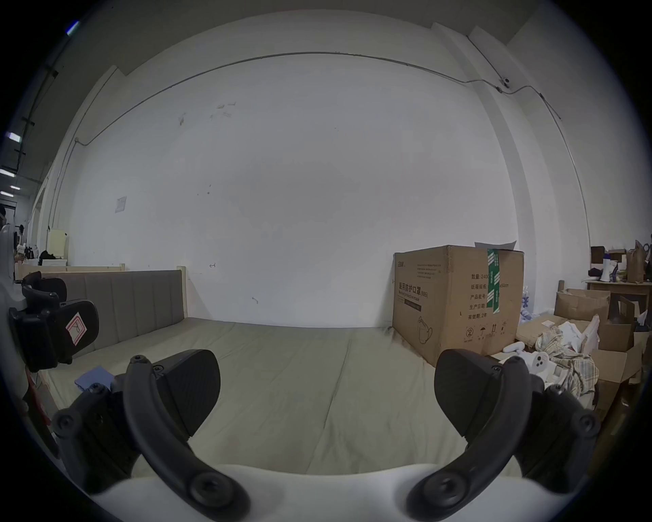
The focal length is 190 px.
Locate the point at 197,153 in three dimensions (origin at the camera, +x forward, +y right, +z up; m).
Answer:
(1.223, -1.075, 0.903)

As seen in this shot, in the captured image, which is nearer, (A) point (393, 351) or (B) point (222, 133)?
(A) point (393, 351)

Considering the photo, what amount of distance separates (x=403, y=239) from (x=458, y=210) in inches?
22.86

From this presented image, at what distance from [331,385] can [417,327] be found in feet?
1.741

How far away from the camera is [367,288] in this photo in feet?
4.064

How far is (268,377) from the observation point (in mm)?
587

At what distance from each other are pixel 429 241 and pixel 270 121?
1.535m

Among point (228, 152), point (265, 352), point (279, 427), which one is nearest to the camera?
point (279, 427)

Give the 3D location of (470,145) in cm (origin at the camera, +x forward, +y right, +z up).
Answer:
(129.2, 139.9, 111.3)

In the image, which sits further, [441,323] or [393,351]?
[393,351]

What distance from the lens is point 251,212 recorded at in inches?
48.36

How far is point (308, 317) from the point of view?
122.6cm

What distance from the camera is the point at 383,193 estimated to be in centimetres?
125.3

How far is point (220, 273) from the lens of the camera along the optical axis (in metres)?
1.216

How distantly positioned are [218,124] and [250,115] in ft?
1.002

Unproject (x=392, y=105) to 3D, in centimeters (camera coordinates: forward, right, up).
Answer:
(127.0, 58.6, 137.6)

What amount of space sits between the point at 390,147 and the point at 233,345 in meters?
1.655

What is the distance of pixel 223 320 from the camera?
121.1 cm

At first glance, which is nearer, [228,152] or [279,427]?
[279,427]

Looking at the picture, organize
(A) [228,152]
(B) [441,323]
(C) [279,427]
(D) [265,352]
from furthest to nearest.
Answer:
1. (A) [228,152]
2. (D) [265,352]
3. (B) [441,323]
4. (C) [279,427]

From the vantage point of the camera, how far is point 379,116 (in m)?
1.265

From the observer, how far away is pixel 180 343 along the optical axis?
729mm

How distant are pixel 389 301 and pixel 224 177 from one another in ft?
4.864
